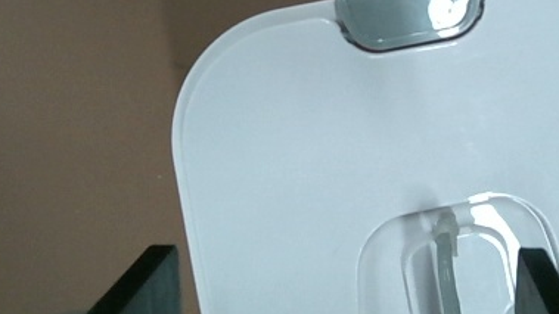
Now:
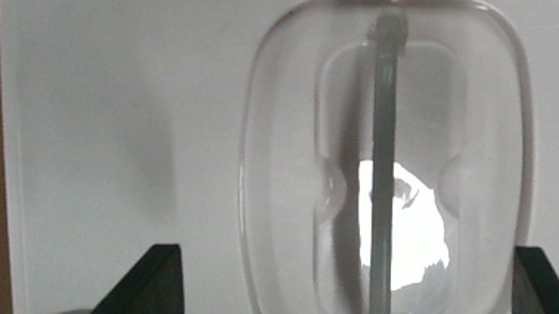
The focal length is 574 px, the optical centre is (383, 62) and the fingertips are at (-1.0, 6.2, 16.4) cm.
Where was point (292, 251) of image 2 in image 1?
out of view
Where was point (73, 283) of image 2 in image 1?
out of view
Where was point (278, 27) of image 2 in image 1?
[369, 242]
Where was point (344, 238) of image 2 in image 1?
out of view
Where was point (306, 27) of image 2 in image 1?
[388, 237]
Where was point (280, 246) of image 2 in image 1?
out of view
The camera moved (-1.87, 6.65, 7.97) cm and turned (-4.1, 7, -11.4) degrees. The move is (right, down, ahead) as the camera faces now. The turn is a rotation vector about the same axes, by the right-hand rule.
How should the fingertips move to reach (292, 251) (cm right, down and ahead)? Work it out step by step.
Match in image 1: out of view, so can't triangulate
Estimated depth ≈ 18.4 cm
Right of the camera = (x - centre x) * depth / focal length = (292 - 383) * 18.4 / 574 = -2.9 cm
Down from the camera = (y - centre y) * depth / focal length = (251 - 62) * 18.4 / 574 = 6.1 cm
Offset = (right, down, depth) - fingertips = (-2.9, 6.1, 18.4) - (-1.0, 6.2, 16.4) = (-1.9, -0.1, 2.0) cm
Is that point where the fingertips would close? no
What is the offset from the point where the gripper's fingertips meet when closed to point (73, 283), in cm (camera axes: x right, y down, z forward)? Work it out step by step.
Match in image 1: out of view, so can't triangulate
Estimated depth ≈ 17.4 cm
Right of the camera = (x - centre x) * depth / focal length = (73 - 383) * 17.4 / 574 = -9.4 cm
Down from the camera = (y - centre y) * depth / focal length = (283 - 62) * 17.4 / 574 = 6.7 cm
Offset = (right, down, depth) - fingertips = (-9.4, 6.7, 17.4) - (-1.0, 6.2, 16.4) = (-8.4, 0.5, 1.0) cm
Is that point where the fingertips would close? no
